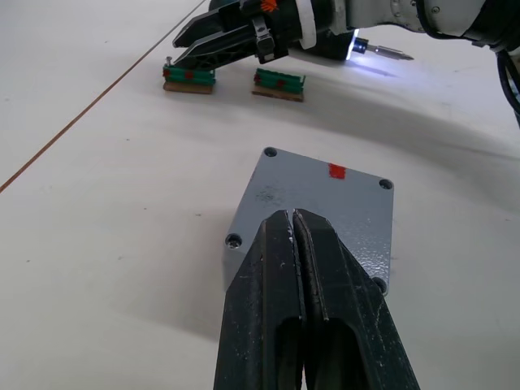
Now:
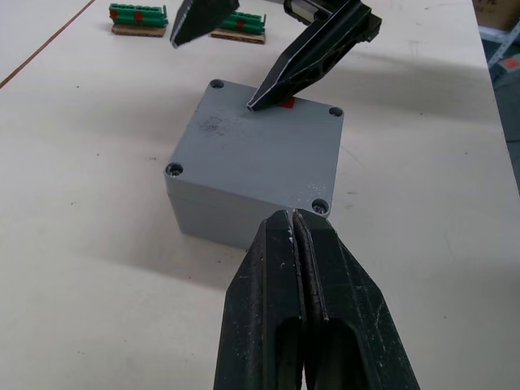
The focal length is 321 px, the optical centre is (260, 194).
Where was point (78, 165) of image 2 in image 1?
[128, 218]
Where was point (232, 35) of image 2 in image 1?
[273, 94]
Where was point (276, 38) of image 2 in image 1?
[314, 96]
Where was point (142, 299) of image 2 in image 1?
[188, 363]
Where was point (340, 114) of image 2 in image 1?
[391, 186]
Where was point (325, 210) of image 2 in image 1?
[383, 290]
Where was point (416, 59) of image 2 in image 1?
[449, 121]
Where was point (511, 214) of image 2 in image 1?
out of view
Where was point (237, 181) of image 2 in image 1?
hidden
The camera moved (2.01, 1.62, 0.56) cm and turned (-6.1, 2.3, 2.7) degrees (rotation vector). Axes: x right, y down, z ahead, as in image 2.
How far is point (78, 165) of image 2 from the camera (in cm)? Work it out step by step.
Match in image 1: (128, 218)
Lens distortion: small
With the camera's turn undone = (128, 218) rotated by (6.1, -2.3, -2.7) degrees = (114, 190)
Parallax in x = 114 - 78 = 36 px
Pixels from centre = 114 - 260 = -146 px
Depth = (focal length × move right - pixels from centre × move ahead) / parallax = (321 × 2.01 - (-146) × 0.56) / 36 = (645.21 - (-81.76)) / 36 = 726.97 / 36 = 20.2 cm
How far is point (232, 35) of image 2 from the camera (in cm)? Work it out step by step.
Match in image 1: (273, 94)
Lens distortion: small
With the camera's turn undone = (273, 94) rotated by (6.1, -2.3, -2.7) degrees = (255, 55)
Parallax in x = 255 - 232 = 23 px
Pixels from centre = 255 - 260 = -5 px
Depth = (focal length × move right - pixels from centre × move ahead) / parallax = (321 × 2.01 - (-5) × 0.56) / 23 = (645.21 - (-2.8)) / 23 = 648.01 / 23 = 28.2 cm
